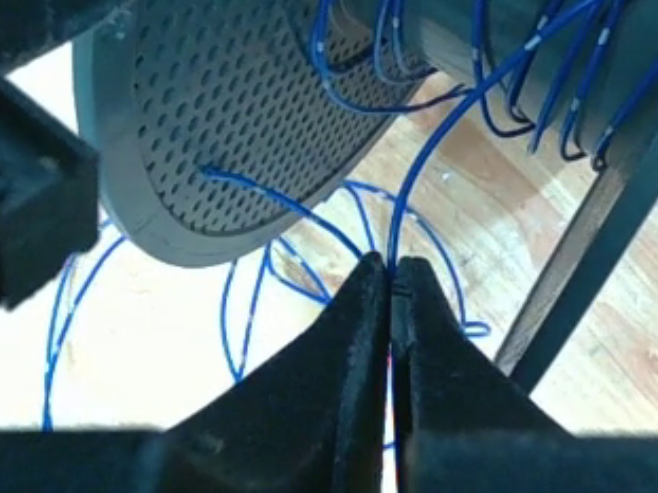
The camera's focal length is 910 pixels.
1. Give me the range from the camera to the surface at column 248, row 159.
The surface at column 248, row 159 appears at a camera distance of 7 in.
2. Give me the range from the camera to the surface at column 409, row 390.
The surface at column 409, row 390 appears at a camera distance of 4 in.
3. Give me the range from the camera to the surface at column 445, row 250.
The surface at column 445, row 250 appears at a camera distance of 12 in.
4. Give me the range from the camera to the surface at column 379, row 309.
The surface at column 379, row 309 appears at a camera distance of 5 in.
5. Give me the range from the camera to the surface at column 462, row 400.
The surface at column 462, row 400 appears at a camera distance of 3 in.
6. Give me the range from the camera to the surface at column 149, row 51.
The surface at column 149, row 51 appears at a camera distance of 5 in.
